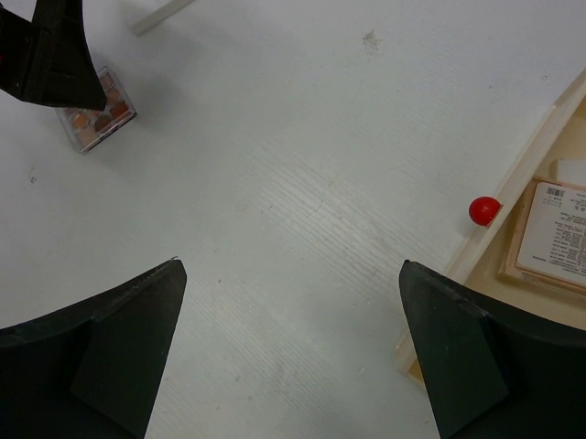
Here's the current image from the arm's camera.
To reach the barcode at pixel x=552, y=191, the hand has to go right.
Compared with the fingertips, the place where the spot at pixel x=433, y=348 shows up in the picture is lower.
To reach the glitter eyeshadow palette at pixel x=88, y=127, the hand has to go left.
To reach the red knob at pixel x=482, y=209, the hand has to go right.
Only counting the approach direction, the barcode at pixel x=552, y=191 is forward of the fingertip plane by 3 inches.
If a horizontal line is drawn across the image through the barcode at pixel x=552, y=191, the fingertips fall below it.
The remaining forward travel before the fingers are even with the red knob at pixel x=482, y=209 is 3 inches.
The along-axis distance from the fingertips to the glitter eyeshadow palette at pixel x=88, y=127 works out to 9 inches.
